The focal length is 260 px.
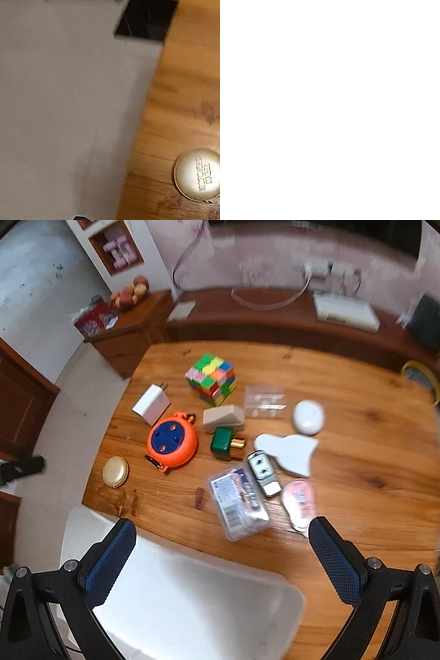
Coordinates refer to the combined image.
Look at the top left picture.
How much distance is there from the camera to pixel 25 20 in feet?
4.377

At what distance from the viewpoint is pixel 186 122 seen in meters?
0.295

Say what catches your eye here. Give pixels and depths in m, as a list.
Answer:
- desk (194, 101): 0.300 m
- gold round case (200, 175): 0.258 m

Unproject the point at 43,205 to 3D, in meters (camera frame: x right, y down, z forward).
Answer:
(-0.304, 0.381, 1.011)

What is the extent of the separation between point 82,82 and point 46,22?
445 mm

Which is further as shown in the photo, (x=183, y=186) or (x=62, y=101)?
(x=62, y=101)

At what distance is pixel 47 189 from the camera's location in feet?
3.356

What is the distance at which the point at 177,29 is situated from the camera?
33.5cm

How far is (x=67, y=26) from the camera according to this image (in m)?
1.229

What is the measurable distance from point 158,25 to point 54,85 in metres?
0.529

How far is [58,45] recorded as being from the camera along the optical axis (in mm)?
1207

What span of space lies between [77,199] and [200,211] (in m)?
0.789

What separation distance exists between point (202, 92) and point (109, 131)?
73.1 cm

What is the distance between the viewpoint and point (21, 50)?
4.172ft

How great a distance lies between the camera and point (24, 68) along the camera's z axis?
1.227 metres

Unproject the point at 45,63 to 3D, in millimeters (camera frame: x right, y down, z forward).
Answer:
(-316, -223, 1195)

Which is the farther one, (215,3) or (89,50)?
(89,50)

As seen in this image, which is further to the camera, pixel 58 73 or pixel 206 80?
pixel 58 73
